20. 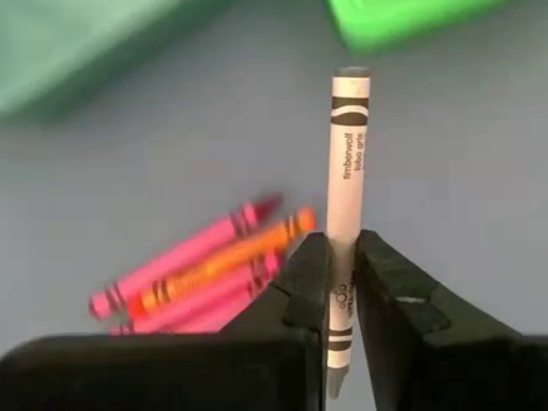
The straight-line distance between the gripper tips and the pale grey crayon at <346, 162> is 0.03 meters.
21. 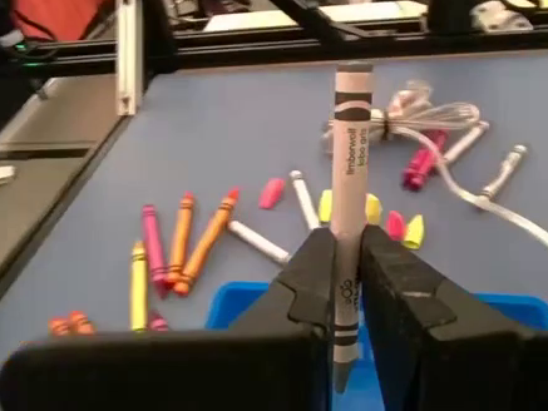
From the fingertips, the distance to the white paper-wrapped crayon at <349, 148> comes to 0.03 meters.
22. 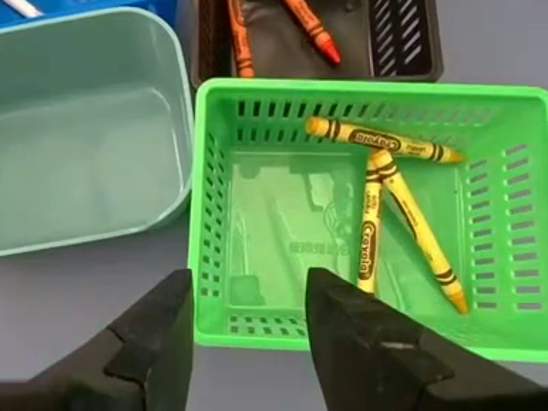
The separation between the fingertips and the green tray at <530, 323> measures 0.15 meters.
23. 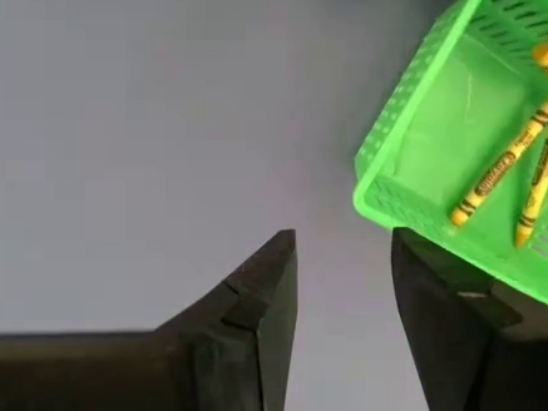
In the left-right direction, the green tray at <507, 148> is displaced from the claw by 0.10 meters right.
